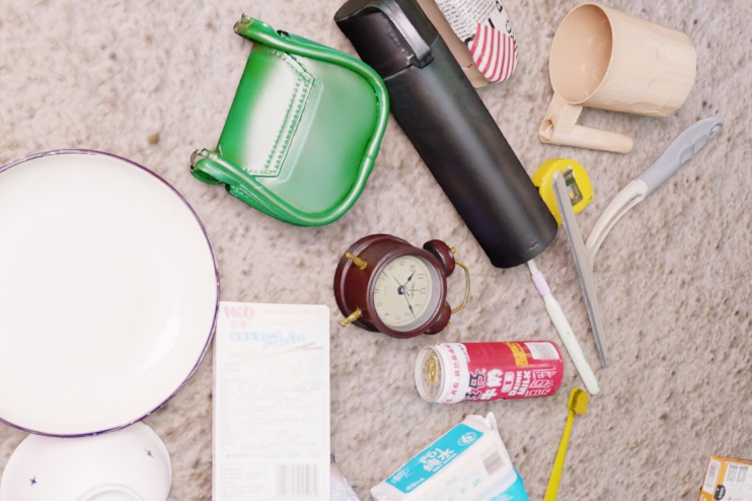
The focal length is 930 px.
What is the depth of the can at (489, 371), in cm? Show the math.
Edges: (414, 373), (564, 370)
Actual size parallel to the image plane ≈ 13.5 cm
Size in the image = √((564 - 414)² + (373 - 370)²) = 150 px
Distance = focal length × actual size / size in the image = 930 × 13.5 / 150 = 83.7 cm
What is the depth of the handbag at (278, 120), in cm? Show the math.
Edges: (321, 44), (264, 213)
Actual size parallel to the image plane ≈ 12.9 cm
Size in the image = √((321 - 264)² + (213 - 44)²) = 178 px
Distance = focal length × actual size / size in the image = 930 × 12.9 / 178 = 67.4 cm
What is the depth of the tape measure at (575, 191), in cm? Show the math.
Edges: (549, 159), (580, 212)
Actual size parallel to the image plane ≈ 5.6 cm
Size in the image = √((580 - 549)² + (212 - 159)²) = 61 px
Distance = focal length × actual size / size in the image = 930 × 5.6 / 61 = 85.4 cm
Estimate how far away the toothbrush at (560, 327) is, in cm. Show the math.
Edges: (529, 261), (596, 394)
Actual size parallel to the image plane ≈ 14.2 cm
Size in the image = √((596 - 529)² + (394 - 261)²) = 149 px
Distance = focal length × actual size / size in the image = 930 × 14.2 / 149 = 88.6 cm
